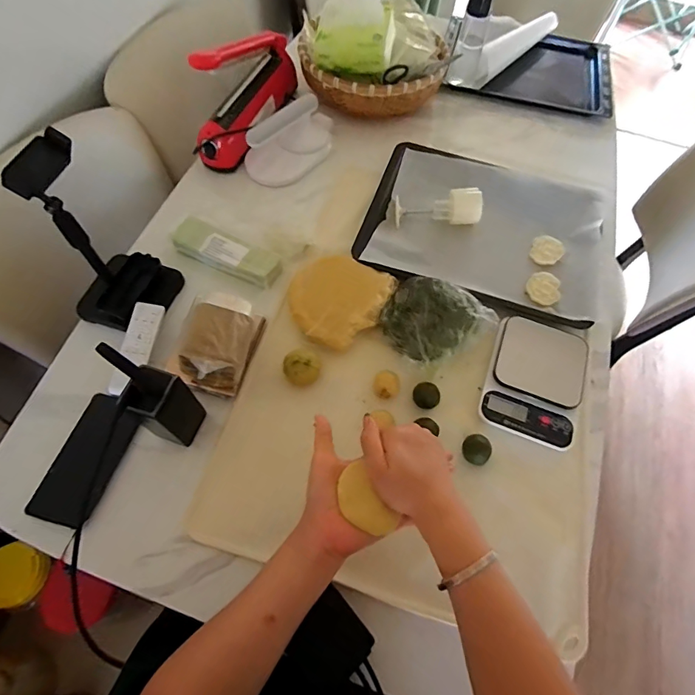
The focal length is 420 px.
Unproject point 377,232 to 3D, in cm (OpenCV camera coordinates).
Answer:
(5.1, -19.6, 71.2)

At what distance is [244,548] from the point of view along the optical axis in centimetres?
50.2

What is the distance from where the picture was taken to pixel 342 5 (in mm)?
757

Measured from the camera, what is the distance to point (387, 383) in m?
0.587

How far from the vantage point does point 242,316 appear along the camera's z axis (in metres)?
0.550

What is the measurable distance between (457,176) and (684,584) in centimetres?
125.7

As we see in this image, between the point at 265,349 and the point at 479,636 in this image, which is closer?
the point at 479,636

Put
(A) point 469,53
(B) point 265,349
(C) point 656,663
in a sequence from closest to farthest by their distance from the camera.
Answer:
1. (B) point 265,349
2. (A) point 469,53
3. (C) point 656,663

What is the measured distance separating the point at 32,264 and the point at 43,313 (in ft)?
0.272

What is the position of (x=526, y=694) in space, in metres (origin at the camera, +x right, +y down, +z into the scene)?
(0.139, 0.270, 0.326)

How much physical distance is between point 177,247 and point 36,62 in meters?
0.357

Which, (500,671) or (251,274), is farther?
(251,274)

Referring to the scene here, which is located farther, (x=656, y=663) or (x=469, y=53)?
(x=656, y=663)

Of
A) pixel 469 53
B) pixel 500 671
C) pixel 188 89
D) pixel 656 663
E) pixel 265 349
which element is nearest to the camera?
pixel 500 671

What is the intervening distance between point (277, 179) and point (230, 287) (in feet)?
0.886

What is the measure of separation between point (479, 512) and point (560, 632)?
0.481 ft

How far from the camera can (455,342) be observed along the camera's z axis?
0.591 meters

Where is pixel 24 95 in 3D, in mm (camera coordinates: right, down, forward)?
(-513, -401, 665)

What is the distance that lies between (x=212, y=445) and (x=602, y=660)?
121.5 cm

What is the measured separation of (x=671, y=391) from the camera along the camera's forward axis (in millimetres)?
1490

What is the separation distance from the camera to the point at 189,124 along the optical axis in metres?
0.812

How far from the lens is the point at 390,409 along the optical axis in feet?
1.927

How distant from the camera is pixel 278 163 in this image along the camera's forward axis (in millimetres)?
813
